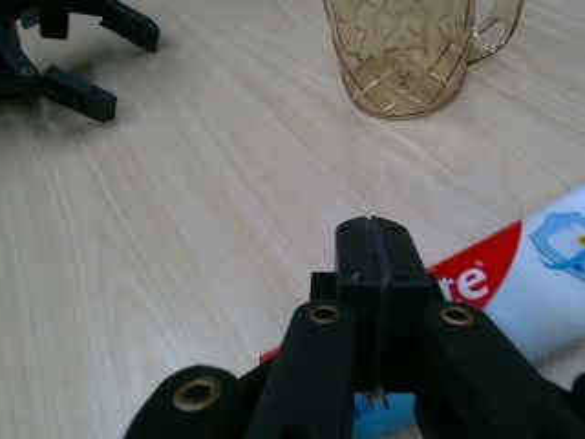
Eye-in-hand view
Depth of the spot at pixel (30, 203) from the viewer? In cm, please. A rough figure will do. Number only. 26
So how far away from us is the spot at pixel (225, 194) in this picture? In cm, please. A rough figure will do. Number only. 22
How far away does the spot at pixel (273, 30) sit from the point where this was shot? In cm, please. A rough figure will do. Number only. 30
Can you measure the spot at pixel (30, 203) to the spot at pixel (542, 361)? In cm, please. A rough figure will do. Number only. 29
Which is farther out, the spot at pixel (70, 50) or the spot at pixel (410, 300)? spot at pixel (70, 50)
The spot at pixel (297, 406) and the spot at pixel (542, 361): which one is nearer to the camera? spot at pixel (297, 406)
